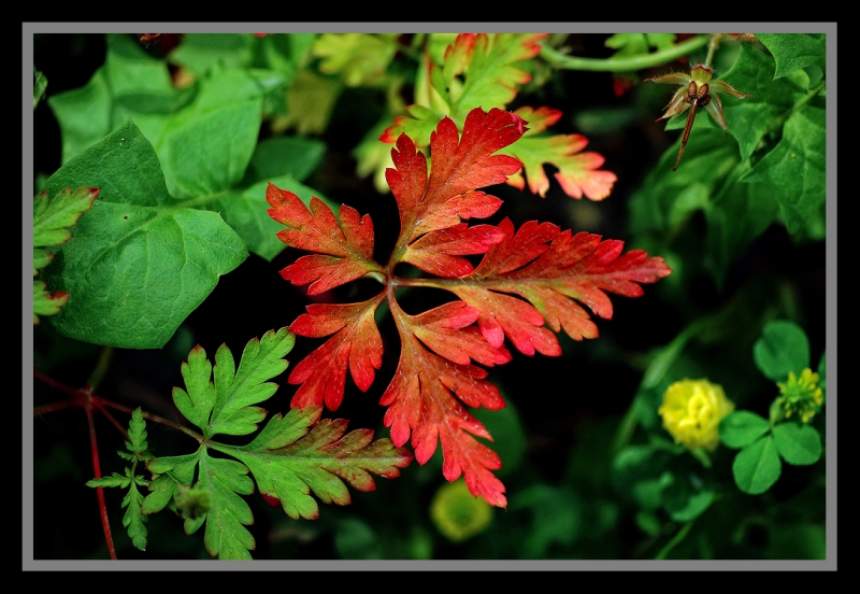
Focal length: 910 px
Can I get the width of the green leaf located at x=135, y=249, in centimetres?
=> Approx. 2.9 cm.
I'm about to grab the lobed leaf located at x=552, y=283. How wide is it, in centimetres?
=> Approx. 1.9 cm.
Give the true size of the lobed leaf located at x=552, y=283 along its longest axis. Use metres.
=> Approx. 0.033 m.
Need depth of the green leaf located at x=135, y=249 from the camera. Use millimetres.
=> Approx. 137 mm.
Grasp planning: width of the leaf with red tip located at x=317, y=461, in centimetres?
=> Approx. 1.6 cm.
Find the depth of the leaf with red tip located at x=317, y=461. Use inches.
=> Approx. 5.3 in.
